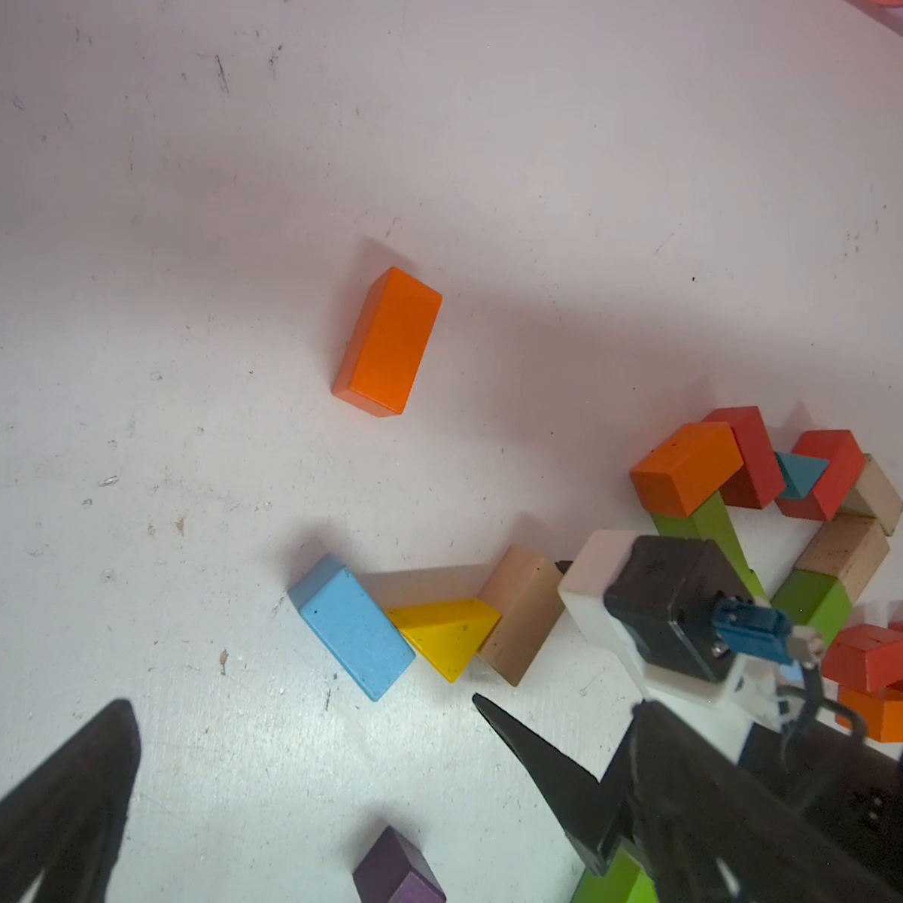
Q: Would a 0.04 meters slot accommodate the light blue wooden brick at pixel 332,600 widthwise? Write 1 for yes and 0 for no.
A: 1
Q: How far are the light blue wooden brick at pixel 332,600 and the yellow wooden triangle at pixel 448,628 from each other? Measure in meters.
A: approx. 0.061 meters
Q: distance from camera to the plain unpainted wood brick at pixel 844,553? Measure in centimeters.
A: approx. 36.8 centimeters
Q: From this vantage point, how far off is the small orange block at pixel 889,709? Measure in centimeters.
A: approx. 38.0 centimeters
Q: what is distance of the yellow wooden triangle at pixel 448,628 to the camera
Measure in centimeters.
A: approx. 24.7 centimeters
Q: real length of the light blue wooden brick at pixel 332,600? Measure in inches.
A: approx. 2.4 inches
